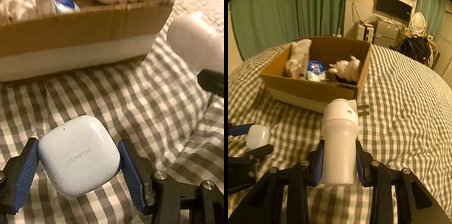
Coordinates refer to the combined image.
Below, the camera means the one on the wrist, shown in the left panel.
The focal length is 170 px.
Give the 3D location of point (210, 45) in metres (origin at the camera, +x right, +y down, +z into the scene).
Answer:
(0.078, -0.047, 0.112)

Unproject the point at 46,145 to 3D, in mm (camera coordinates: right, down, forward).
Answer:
(-40, 21, 101)

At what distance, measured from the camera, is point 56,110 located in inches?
7.60

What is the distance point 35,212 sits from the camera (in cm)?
13.5

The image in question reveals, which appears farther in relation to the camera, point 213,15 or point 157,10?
point 213,15

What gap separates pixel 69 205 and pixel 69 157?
0.264 ft

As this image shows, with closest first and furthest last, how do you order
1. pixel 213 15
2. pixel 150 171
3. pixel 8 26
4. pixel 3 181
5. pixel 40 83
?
1. pixel 3 181
2. pixel 150 171
3. pixel 8 26
4. pixel 40 83
5. pixel 213 15

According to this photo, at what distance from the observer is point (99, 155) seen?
0.10 m

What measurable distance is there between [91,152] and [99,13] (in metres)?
0.12

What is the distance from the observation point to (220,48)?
0.351 feet

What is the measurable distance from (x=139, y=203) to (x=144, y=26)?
0.17m

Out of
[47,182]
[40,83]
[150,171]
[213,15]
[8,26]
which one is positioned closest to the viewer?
[150,171]

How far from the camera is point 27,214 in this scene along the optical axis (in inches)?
5.21

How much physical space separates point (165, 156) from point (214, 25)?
36.9 cm

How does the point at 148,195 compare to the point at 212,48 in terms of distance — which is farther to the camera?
the point at 212,48

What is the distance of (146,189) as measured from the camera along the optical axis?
0.08 m

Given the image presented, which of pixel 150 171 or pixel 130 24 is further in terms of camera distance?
pixel 130 24

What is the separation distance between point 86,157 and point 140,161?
32 mm

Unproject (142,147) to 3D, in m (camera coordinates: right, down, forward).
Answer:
(0.034, 0.039, 0.188)

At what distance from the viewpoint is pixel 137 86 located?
0.22 m

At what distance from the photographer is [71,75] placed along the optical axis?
0.22 m

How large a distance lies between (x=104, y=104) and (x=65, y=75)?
0.06m

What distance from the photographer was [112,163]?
0.10 meters
